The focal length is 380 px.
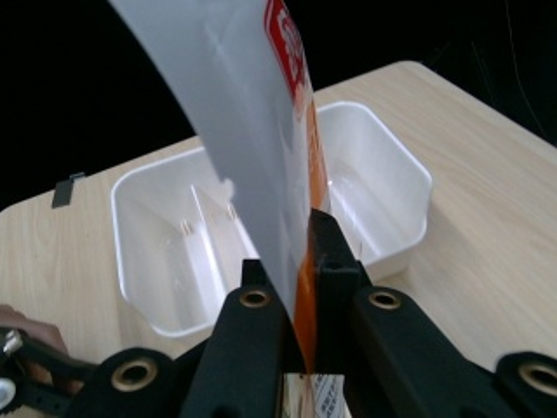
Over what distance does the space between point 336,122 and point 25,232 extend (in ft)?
1.207

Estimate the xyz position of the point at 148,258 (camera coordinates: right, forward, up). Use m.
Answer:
(-0.115, 0.329, -0.044)

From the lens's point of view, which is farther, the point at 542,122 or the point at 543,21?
the point at 542,122

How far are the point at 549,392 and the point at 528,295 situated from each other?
308 mm

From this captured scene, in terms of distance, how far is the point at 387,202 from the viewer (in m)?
0.352

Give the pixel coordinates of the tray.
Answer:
(152, 262)

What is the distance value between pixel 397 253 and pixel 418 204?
4.4cm

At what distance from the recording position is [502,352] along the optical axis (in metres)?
0.283

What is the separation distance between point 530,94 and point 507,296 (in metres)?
1.197

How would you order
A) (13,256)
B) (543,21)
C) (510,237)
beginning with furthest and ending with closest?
(543,21) → (13,256) → (510,237)

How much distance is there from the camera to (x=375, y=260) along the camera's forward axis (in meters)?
0.286

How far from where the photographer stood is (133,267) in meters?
0.279

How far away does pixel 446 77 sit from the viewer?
1.375 meters

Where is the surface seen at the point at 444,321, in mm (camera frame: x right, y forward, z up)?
(130, 303, -88)

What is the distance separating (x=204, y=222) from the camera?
0.343m

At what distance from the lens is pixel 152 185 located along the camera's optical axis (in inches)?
13.22

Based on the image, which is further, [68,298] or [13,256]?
[13,256]

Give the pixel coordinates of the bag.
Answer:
(256, 131)

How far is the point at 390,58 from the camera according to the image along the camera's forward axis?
4.388 ft
